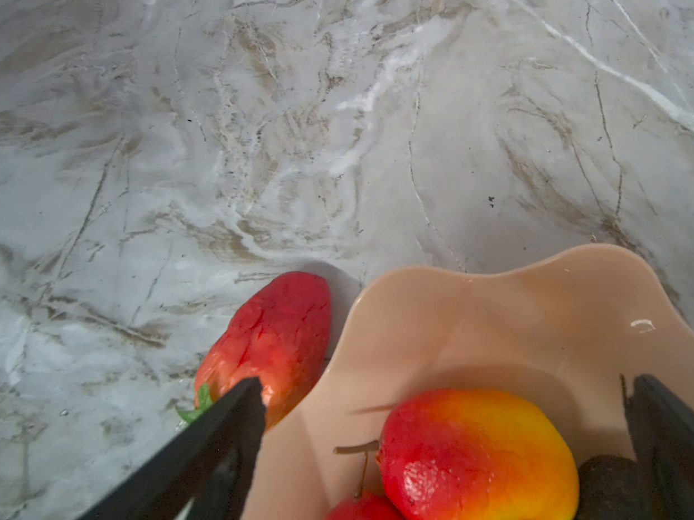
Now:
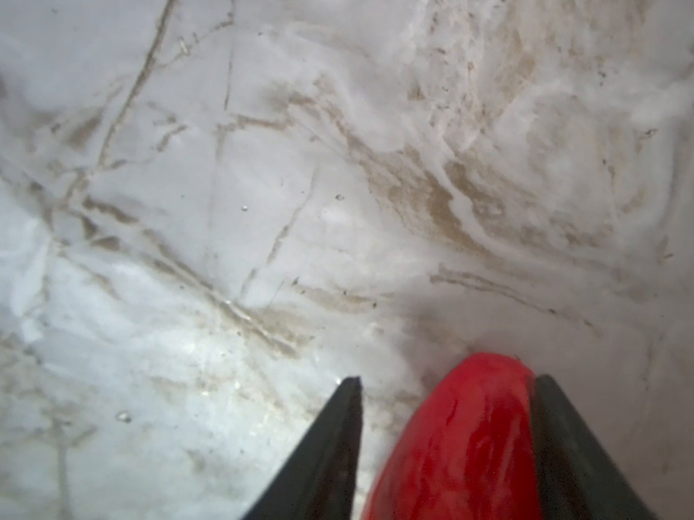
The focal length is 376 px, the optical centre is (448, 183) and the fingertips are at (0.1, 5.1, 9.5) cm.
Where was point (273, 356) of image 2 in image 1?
[150, 350]
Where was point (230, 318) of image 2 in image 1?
[126, 336]
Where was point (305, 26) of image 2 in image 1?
[164, 182]
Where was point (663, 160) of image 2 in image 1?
[349, 186]
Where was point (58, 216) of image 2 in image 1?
[34, 310]
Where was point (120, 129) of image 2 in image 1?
[70, 257]
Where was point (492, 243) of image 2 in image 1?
[266, 253]
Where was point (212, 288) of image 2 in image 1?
[116, 323]
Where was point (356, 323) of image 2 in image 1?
[195, 318]
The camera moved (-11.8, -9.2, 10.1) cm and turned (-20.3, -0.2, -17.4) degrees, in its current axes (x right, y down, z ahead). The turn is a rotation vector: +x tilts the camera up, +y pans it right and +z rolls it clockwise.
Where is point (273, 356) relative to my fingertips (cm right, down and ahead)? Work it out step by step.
Same point in image 1: (150, 350)
Lens distortion: small
Without the rotation = (150, 350) rotated by (20.3, 0.2, 17.4) degrees = (151, 120)
Shift in y = 120 - 356 = -236 px
Pixels from centre = 120 - 183 = -63 px
Depth = (focal length * move down - pixels from centre * move ahead) / shift = (376 * (-9.2) - (-63) * 10.1) / (-236) = (-3459.2 - (-636.3)) / (-236) = -2822.9 / (-236) = 12.0 cm
Right of the camera: about -5.5 cm
Down from the camera: about 5.1 cm
Offset = (right, down, depth) - fingertips = (-5.5, 5.1, 12.0) - (0.1, 5.1, 9.5) = (-5.6, 0.0, 2.5) cm
Would closing now pinch that exact spot? no
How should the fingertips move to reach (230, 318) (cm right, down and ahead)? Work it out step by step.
Same point in image 1: (126, 336)
Lens distortion: small
Without the rotation = (126, 336) rotated by (20.3, 0.2, 17.4) degrees = (128, 100)
Shift in y = 100 - 318 = -218 px
Pixels from centre = 100 - 183 = -83 px
Depth = (focal length * move down - pixels from centre * move ahead) / shift = (376 * (-9.2) - (-83) * 10.1) / (-218) = (-3459.2 - (-838.3)) / (-218) = -2620.9 / (-218) = 12.0 cm
Right of the camera: about -7.0 cm
Down from the camera: about 4.0 cm
Offset = (right, down, depth) - fingertips = (-7.0, 4.0, 12.0) - (0.1, 5.1, 9.5) = (-7.1, -1.1, 2.5) cm
Would closing now pinch that exact spot? no
